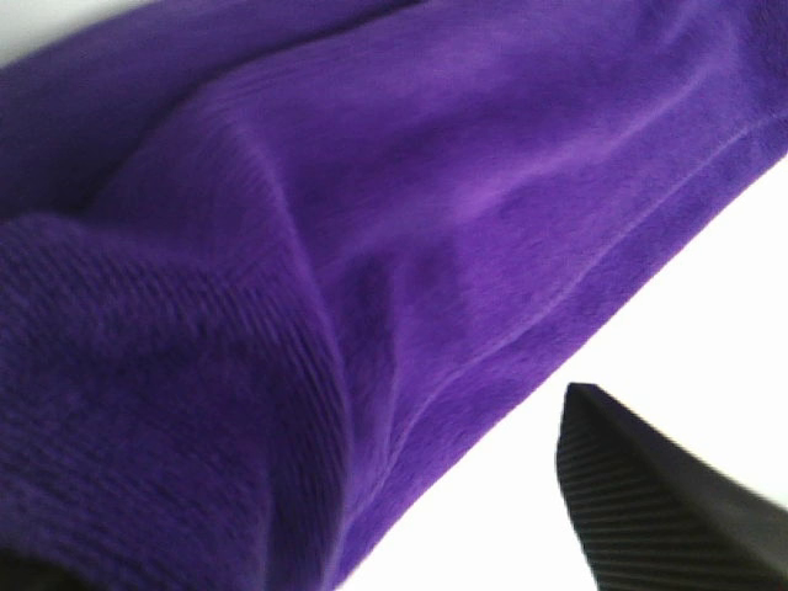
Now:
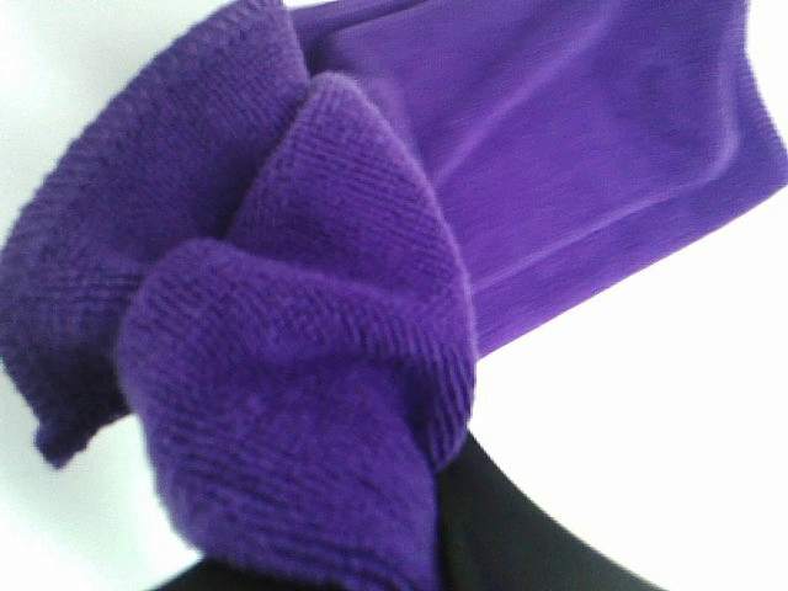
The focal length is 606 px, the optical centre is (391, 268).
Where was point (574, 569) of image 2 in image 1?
on the gripper
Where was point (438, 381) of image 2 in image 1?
moved
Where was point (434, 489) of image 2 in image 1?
on the gripper
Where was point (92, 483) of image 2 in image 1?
out of view
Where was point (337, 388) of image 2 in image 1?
moved
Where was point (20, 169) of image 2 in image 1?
out of view
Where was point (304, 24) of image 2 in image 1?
out of view
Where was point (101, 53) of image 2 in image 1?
out of view
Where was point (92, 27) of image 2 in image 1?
out of view
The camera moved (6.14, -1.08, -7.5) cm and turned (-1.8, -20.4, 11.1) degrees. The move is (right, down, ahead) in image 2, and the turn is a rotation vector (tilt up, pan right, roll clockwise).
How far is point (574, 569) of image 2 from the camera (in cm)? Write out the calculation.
Match in image 1: it moves with the camera, so can't triangulate
Depth ≈ 6.2 cm
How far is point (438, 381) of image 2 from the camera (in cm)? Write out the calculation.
Match in image 1: it moved, so can't triangulate
Depth ≈ 8.8 cm
